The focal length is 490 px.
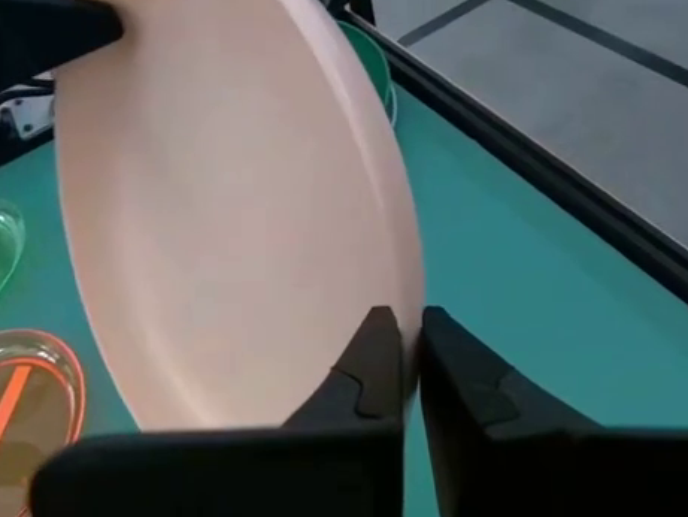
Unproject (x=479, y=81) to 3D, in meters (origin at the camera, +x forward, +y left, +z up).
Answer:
(1.637, -0.461, 0.600)

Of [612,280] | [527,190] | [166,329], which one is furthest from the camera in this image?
[527,190]

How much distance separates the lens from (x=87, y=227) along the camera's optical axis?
19.1 centimetres

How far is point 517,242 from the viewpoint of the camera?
0.330m

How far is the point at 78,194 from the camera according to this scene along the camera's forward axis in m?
0.189

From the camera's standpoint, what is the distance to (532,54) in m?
1.660

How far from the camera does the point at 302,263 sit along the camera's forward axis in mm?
126

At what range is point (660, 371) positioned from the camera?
0.265 m

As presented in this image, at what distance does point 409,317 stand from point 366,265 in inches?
0.62

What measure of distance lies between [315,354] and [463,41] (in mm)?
1893

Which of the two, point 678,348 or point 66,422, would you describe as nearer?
point 678,348

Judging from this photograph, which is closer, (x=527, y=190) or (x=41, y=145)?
(x=527, y=190)

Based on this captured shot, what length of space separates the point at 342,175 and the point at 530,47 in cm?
185.6

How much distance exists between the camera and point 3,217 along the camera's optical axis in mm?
453

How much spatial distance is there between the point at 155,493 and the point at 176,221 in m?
0.142

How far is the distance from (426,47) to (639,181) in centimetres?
90.8

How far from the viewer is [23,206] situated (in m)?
0.459

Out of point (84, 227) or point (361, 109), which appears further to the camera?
point (84, 227)

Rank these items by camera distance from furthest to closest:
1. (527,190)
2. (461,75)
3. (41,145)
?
(461,75), (41,145), (527,190)

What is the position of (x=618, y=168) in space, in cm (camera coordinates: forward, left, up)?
(133.8, -77.1, 25.3)

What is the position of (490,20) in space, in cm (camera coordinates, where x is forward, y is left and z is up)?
(180.9, -54.9, 89.4)

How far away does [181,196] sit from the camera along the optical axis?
0.539ft

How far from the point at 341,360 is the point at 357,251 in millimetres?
32
